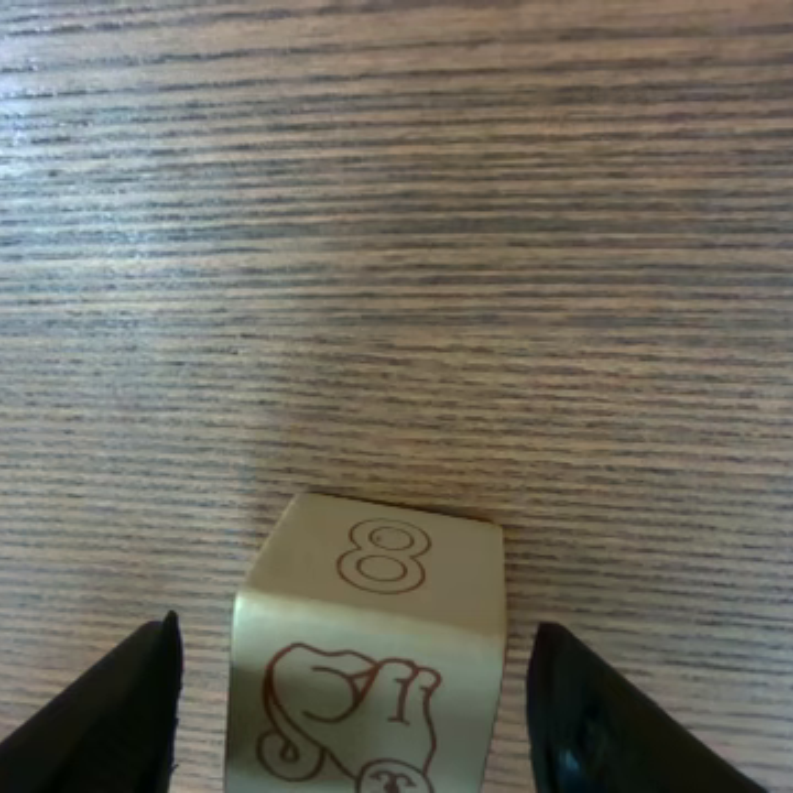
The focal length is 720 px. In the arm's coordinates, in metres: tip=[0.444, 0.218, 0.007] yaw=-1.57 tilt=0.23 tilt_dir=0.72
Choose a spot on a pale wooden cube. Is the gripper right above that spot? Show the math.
Pale wooden cube: at (366, 659)
Spot straight below the gripper: (352, 657)
Error right in the image ~ 0.004 m
Error up in the image ~ 0.011 m
Image right, in the arm's axes = (cos(yaw), sin(yaw)) = (cos(-1.57), sin(-1.57)) = (0.001, -1.000)
Image up, in the arm's axes = (-sin(yaw), cos(yaw)) = (1.000, 0.001)
Move = error right * image right + error up * image up = 0.004 * (0.001, -1.000) + 0.011 * (1.000, 0.001) = (0.011, -0.004) m
Goal = tip + move = (0.444, 0.218) + (0.011, -0.004) = (0.455, 0.214) m
Length of the move = sqrt(0.011**2 + (-0.004)**2) = 0.012 m
Lined up (within 0.02 m)? 0.012 < 0.02, so yes
